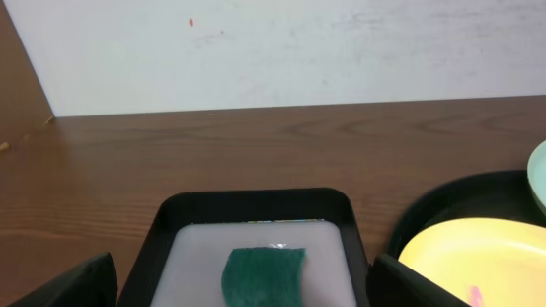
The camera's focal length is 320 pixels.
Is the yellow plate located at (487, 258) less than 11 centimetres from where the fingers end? No
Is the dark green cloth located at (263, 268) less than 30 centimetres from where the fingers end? Yes
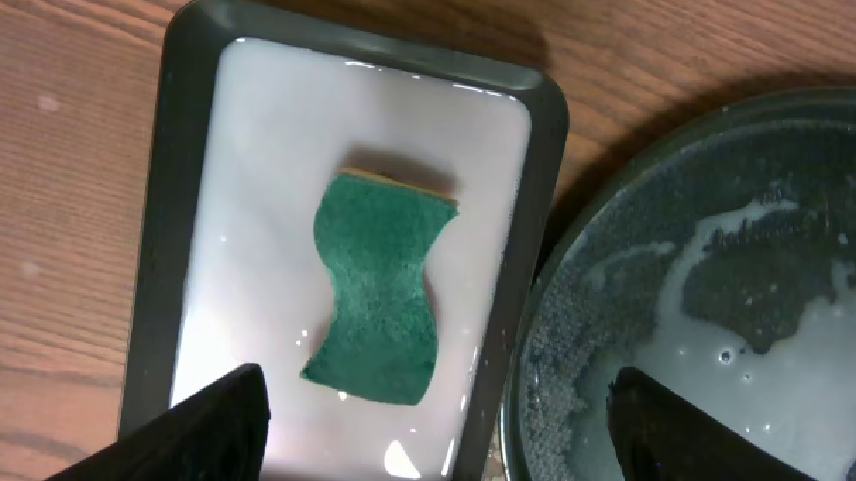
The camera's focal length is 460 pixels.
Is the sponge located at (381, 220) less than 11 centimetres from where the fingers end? No
